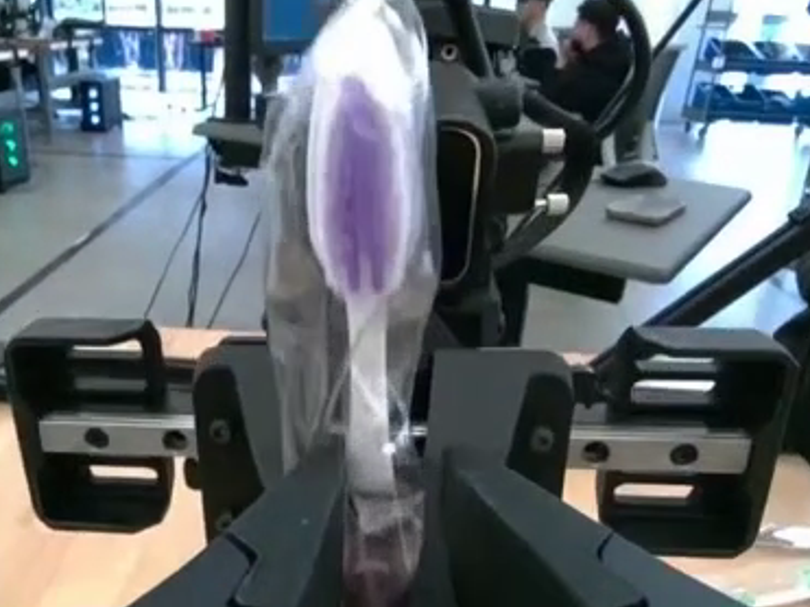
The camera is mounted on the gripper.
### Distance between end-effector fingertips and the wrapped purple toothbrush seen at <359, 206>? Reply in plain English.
Right now, the wrapped purple toothbrush seen at <359, 206> is 4.1 centimeters from the gripper tips.

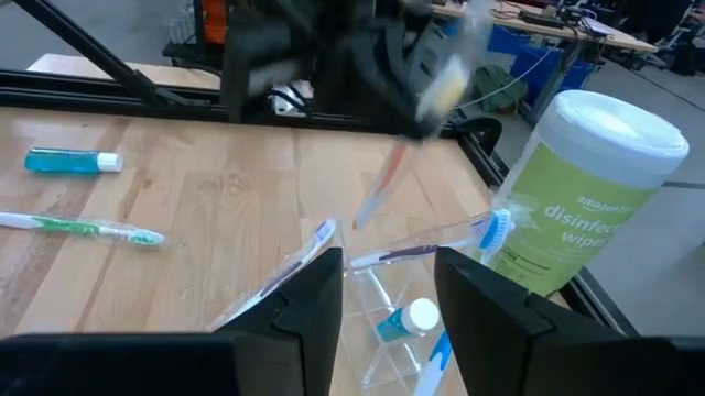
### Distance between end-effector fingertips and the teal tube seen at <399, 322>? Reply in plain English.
Right now, the teal tube seen at <399, 322> is 20.8 centimeters from the gripper tips.

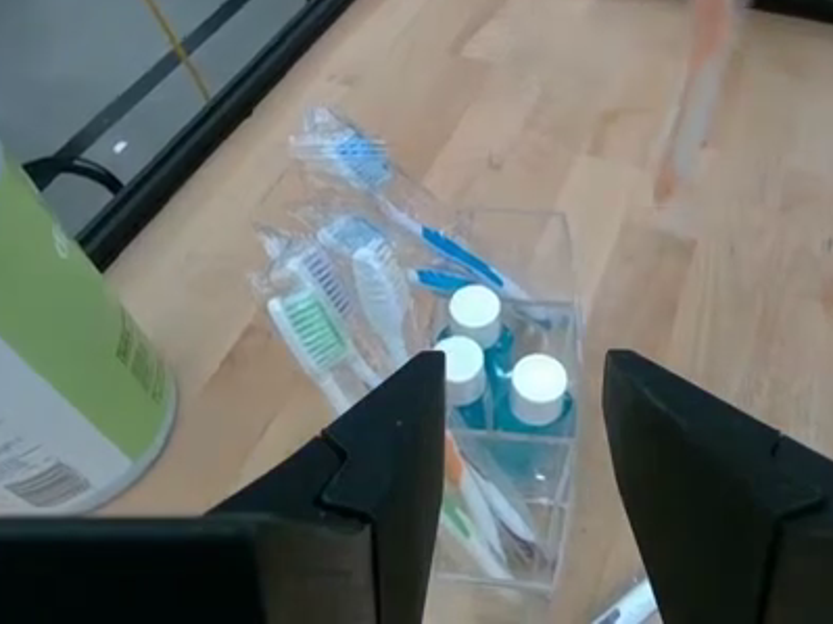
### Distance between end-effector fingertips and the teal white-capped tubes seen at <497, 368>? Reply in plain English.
Right now, the teal white-capped tubes seen at <497, 368> is 18.4 centimeters from the gripper tips.

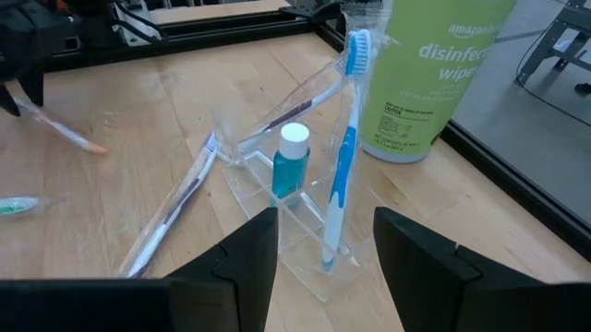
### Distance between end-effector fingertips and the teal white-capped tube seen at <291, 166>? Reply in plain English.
Right now, the teal white-capped tube seen at <291, 166> is 14.5 centimeters from the gripper tips.

